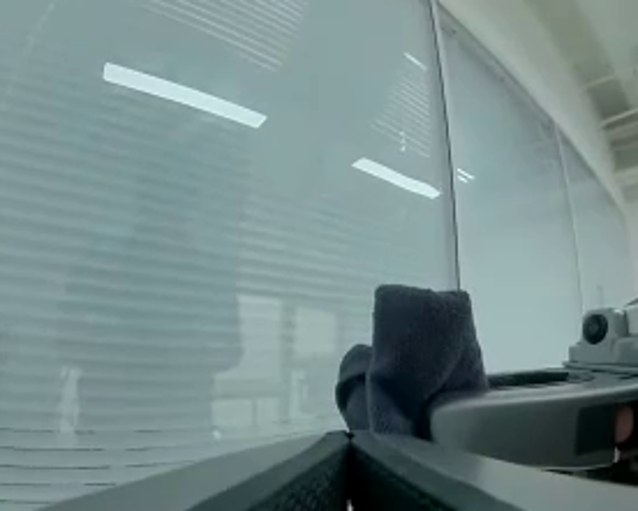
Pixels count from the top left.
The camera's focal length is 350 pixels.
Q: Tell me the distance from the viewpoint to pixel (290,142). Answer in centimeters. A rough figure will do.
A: 59 centimeters
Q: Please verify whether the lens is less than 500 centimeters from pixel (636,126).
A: Yes
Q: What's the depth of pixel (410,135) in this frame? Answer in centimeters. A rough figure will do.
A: 78 centimeters
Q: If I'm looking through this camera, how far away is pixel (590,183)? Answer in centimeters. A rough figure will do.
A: 177 centimeters
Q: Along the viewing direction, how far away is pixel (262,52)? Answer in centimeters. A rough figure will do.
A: 59 centimeters
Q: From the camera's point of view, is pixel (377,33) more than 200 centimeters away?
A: No
